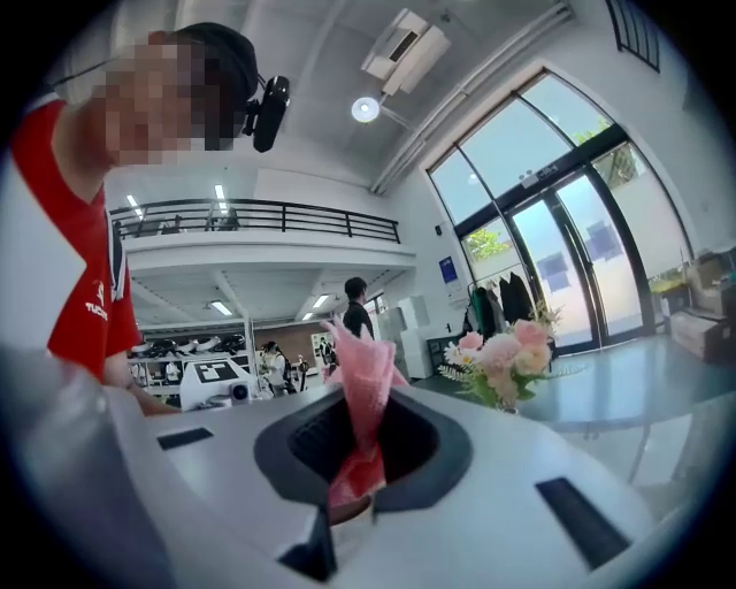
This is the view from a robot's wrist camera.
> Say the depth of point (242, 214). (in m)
2.73 meters
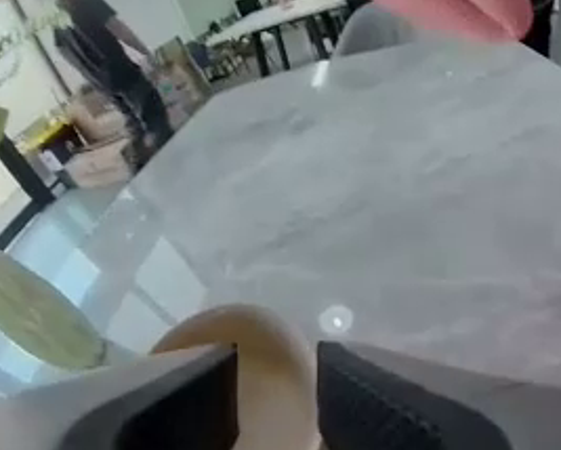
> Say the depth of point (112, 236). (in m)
0.44 meters
